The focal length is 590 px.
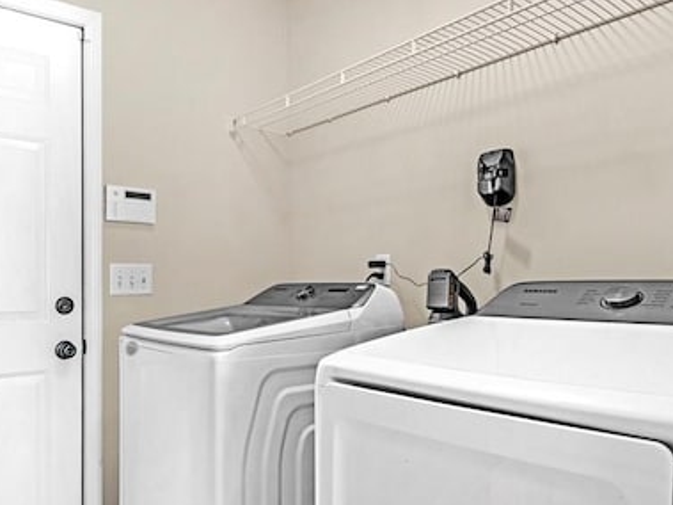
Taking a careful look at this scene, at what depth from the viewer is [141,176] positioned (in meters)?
2.31

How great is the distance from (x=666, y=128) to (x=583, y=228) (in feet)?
1.03

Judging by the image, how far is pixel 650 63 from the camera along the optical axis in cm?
157

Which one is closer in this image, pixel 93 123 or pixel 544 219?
pixel 544 219

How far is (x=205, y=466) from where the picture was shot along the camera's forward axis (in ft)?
4.92

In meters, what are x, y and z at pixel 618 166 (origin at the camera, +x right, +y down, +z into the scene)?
(0.75, -0.22, 1.61)

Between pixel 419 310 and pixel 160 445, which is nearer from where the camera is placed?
pixel 160 445

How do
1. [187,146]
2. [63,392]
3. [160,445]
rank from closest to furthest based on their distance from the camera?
1. [160,445]
2. [63,392]
3. [187,146]

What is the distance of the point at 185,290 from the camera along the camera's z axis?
241cm

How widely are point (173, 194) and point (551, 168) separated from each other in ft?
4.73

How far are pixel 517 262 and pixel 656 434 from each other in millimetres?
1086

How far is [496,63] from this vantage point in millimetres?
1903

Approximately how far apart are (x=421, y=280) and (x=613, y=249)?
0.67m

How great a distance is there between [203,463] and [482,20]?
1.56m

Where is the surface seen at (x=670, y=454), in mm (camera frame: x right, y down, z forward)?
(419, 255, 740)

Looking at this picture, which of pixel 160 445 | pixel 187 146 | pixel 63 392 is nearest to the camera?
pixel 160 445

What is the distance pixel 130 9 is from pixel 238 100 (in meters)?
0.55

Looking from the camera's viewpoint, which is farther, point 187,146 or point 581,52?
point 187,146

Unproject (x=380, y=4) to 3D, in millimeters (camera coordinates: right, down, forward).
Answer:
(167, -948, 2346)

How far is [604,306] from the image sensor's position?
1352 mm

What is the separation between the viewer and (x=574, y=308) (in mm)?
1398

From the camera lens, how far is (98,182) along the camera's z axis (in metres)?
2.18

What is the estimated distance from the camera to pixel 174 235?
239cm
